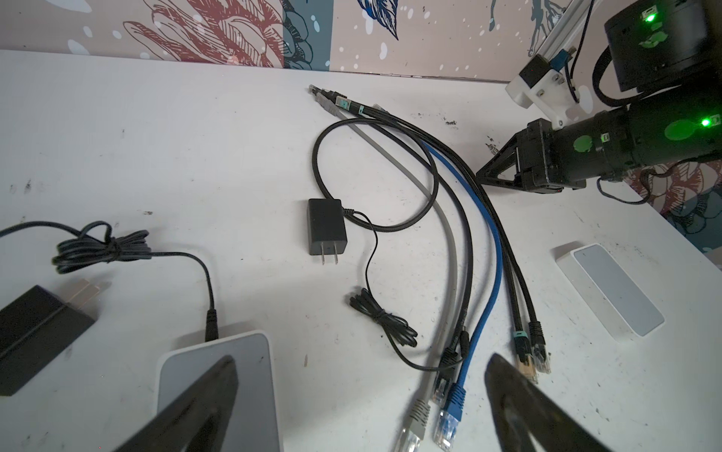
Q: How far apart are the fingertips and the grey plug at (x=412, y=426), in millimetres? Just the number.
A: 137
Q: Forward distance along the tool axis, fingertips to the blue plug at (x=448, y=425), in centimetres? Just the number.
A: 4.6
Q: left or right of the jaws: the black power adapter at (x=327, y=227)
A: left
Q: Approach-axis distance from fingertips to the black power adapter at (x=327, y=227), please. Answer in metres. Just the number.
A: 0.157
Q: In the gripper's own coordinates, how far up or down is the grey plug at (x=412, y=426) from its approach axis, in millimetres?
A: down: 124
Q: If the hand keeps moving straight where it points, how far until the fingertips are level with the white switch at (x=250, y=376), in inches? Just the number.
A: 1.9
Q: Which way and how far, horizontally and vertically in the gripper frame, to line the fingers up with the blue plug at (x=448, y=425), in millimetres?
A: right: 70; down: 131
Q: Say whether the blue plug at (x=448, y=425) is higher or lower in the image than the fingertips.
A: lower
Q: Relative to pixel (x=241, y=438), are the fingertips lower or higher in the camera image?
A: higher
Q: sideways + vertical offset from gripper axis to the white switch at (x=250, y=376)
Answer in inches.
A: left: 2.8; down: 2.9
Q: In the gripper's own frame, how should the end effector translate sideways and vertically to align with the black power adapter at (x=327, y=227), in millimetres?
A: left: 28; down: 28
